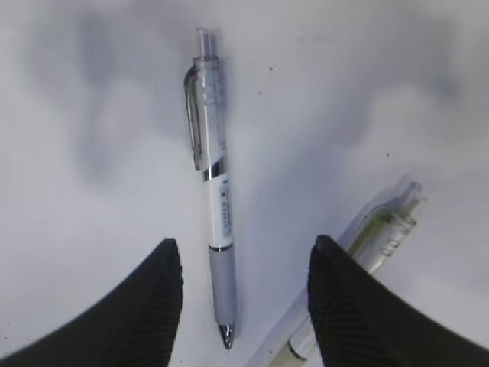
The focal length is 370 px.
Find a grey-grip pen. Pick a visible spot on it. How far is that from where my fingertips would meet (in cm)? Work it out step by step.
Where the fingertips would meet: pixel (241, 247), depth ≈ 12.1 cm
Grey-grip pen: pixel (215, 199), depth ≈ 17.0 cm
Forward = object depth - fingertip depth = 17.0 - 12.1 = 4.9 cm
Right of the fingertips ≈ -1.3 cm
Down from the fingertips ≈ -1.2 cm
Total distance = √(forward² + right² + down²) = √(4.9² + (-1.3)² + (-1.2)²) = 5.2 cm
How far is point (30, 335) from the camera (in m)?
0.20
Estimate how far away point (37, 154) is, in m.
0.18
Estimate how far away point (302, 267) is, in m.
0.18
